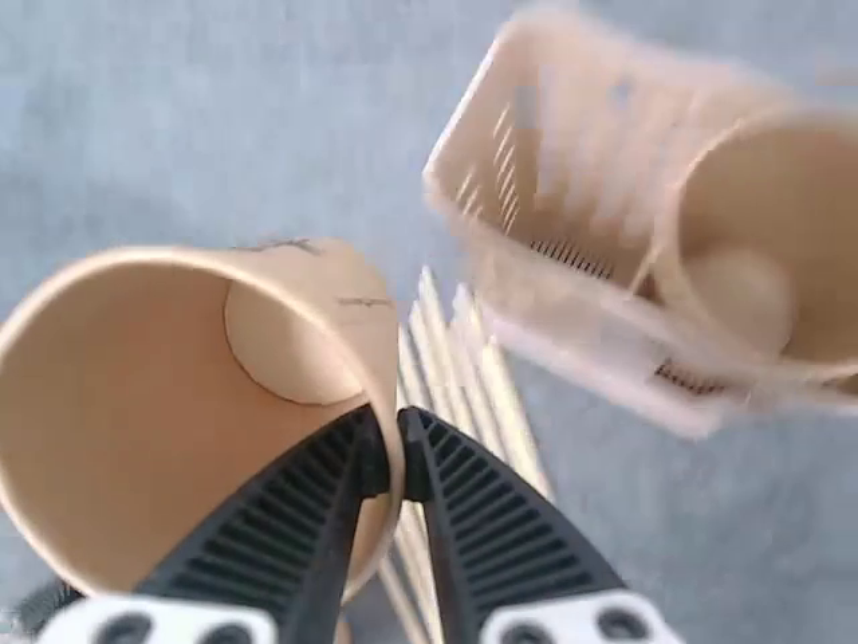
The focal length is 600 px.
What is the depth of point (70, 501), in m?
0.128
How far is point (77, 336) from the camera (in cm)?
13.0
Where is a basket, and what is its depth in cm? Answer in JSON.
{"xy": [577, 168], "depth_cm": 26.5}
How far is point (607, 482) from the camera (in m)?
0.318
